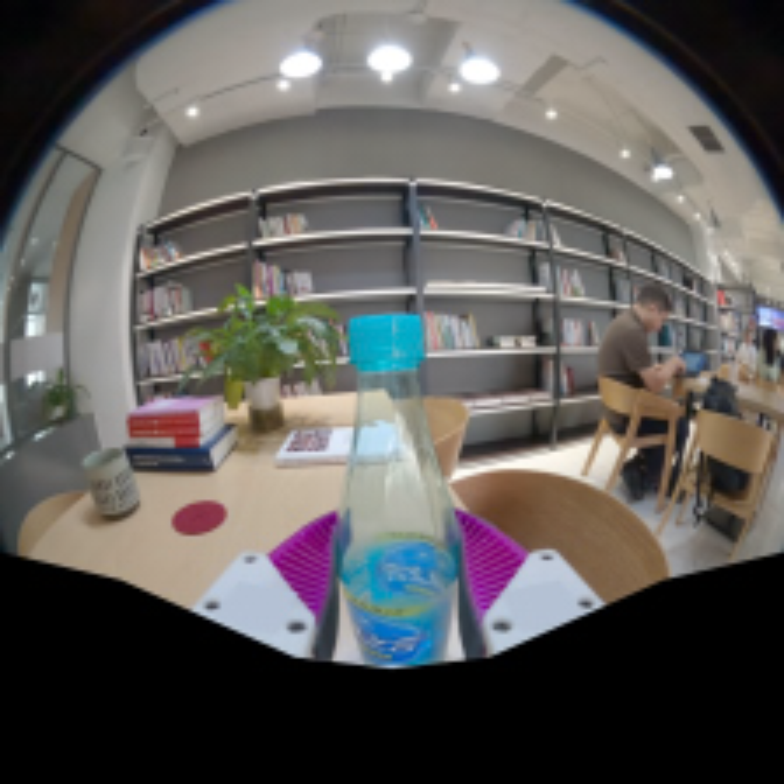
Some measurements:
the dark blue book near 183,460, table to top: 4.4 cm
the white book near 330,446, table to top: 2.0 cm
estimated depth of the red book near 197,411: 48.8 cm
